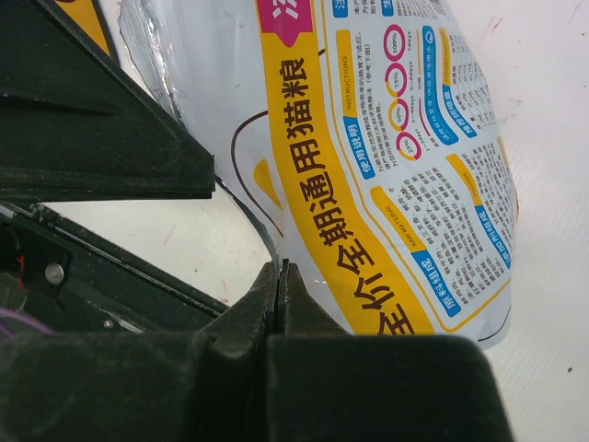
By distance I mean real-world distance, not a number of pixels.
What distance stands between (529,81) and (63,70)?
1.256 feet

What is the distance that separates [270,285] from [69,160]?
7.0cm

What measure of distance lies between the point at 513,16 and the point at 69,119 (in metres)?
0.394

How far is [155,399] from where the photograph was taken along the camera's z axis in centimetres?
3.1

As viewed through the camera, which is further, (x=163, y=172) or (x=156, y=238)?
(x=156, y=238)

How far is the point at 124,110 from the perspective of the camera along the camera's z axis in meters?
0.111

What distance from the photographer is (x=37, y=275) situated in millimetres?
494

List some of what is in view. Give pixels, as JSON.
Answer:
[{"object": "bag", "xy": [396, 166]}]

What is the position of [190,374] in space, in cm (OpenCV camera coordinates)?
(-1.1, 1.6, 3.7)

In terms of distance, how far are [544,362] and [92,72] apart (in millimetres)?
438

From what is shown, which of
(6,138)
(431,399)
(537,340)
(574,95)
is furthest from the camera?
(537,340)

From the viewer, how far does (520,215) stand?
351 millimetres

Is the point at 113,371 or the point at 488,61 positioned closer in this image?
the point at 113,371

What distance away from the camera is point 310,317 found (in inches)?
3.52

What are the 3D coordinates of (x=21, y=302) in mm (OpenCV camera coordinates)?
(-393, 113, 509)

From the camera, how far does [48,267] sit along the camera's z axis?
0.488m

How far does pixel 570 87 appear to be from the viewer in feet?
1.088

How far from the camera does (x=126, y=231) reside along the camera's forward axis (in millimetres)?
461
